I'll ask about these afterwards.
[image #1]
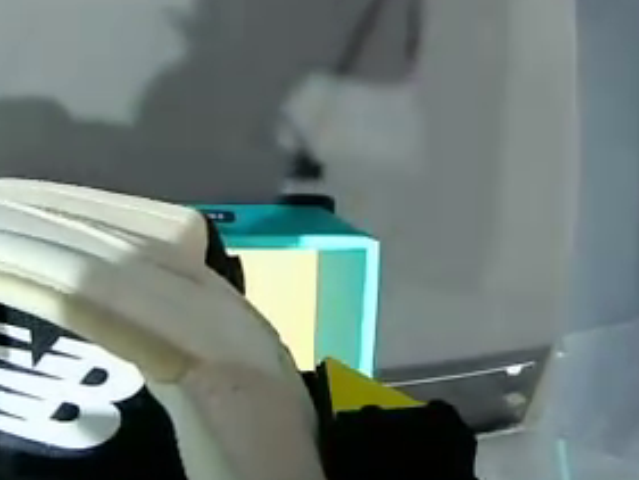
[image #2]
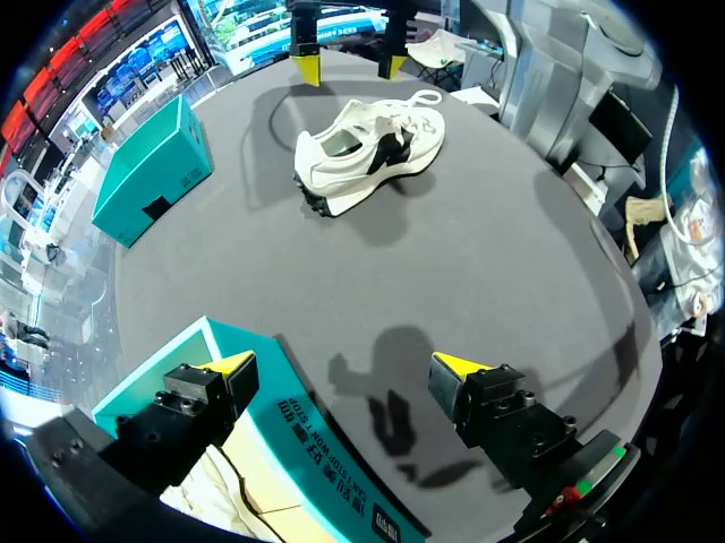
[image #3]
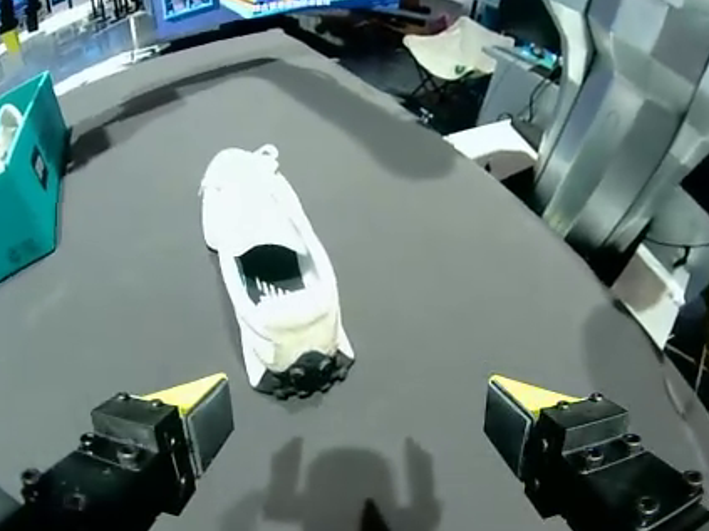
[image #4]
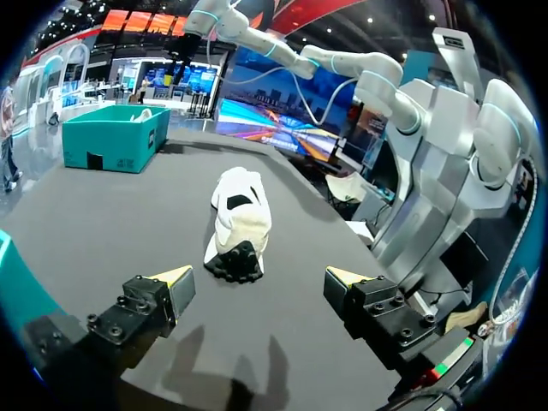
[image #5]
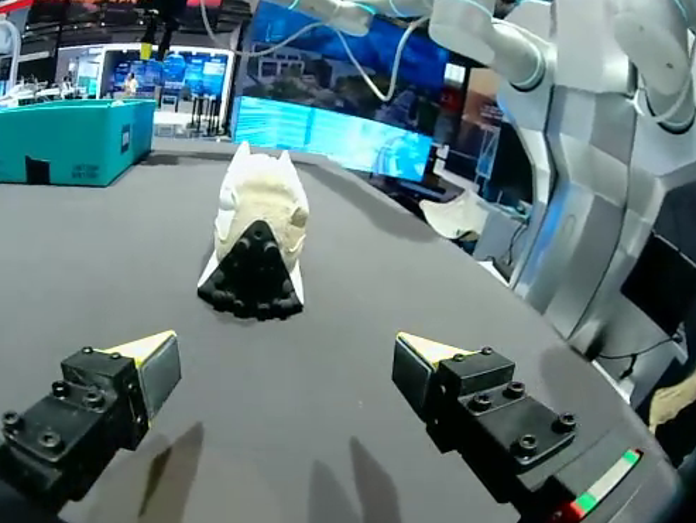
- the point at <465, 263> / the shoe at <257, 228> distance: 363 mm.
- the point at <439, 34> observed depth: 423 mm.
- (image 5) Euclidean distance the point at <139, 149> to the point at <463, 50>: 731 mm.
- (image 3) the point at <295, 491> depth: 235 mm.
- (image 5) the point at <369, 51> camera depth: 2231 mm.
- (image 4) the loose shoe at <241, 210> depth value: 208 mm.
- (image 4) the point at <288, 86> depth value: 2128 mm.
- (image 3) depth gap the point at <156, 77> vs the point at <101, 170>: 203 mm.
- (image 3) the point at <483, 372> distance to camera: 311 mm.
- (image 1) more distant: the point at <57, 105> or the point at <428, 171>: The point at <428, 171>.
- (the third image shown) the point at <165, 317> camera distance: 314 mm.
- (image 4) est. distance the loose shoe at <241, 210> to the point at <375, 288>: 167 mm.
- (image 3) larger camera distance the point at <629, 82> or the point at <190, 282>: The point at <629, 82>.
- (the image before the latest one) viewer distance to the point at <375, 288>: 66 mm.
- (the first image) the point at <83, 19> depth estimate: 344 mm.
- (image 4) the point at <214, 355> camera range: 144 mm.
